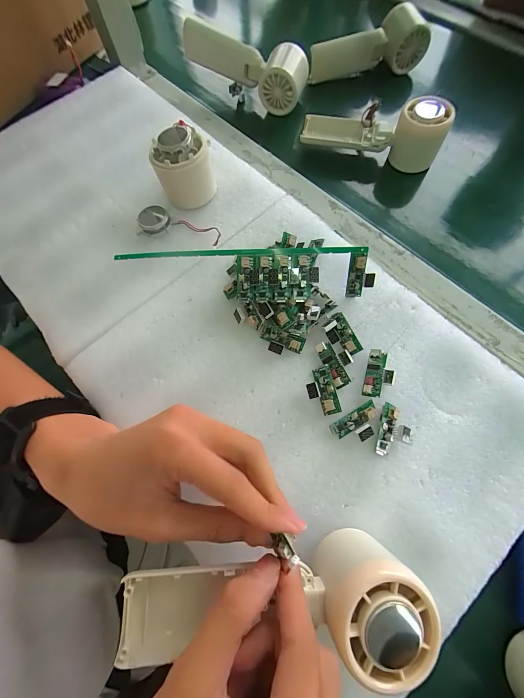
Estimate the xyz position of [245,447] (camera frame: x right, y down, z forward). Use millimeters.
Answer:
(-10, 59, 176)

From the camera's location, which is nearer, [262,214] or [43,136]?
[262,214]

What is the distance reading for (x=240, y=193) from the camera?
12.10 inches

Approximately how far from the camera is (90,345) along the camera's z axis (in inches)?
10.15

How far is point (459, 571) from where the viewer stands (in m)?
0.196

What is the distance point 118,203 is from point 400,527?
396mm

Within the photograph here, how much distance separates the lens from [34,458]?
18.7cm

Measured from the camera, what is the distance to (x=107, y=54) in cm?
44.3

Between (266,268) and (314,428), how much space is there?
13.5 centimetres

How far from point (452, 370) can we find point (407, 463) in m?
0.087

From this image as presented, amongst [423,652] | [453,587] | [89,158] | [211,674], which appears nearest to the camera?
[211,674]

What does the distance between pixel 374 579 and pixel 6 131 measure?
586 mm

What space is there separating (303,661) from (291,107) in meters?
0.534

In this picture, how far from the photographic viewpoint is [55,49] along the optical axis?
42.1 cm

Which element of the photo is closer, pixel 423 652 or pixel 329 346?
pixel 423 652

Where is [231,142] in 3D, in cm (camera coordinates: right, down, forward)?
(-4.1, -27.5, 38.7)

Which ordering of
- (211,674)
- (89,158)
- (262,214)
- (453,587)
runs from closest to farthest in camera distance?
(211,674)
(453,587)
(262,214)
(89,158)

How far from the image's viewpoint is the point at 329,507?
0.210 metres

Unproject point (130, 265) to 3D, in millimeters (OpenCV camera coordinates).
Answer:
(-127, -81, 282)

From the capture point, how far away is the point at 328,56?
1.286ft

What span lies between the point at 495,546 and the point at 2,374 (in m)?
0.390

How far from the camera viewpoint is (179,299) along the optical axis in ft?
0.886

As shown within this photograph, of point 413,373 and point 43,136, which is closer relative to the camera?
point 413,373
